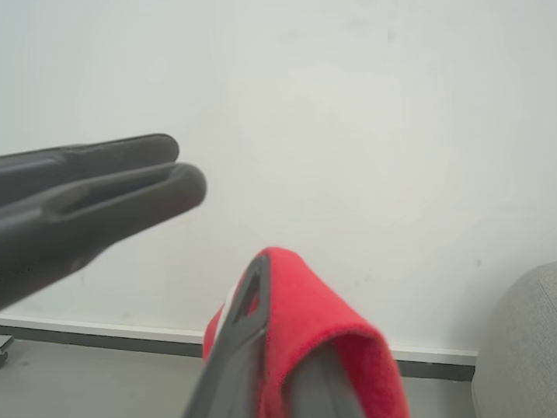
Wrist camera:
**The surface at (1, 26): how much farther than the surface at (536, 279)? In inches, please.**
8.0 inches farther.

**Out of the surface at (10, 116) and the surface at (374, 101), which is closer in?**
The nearer one is the surface at (374, 101).

**Out of the surface at (407, 207) and the surface at (115, 301), which is closer in?**
The surface at (407, 207), it seems.

**So how far away from us is the surface at (205, 233) in this picture? In inches, please.**
That's 26.6 inches.

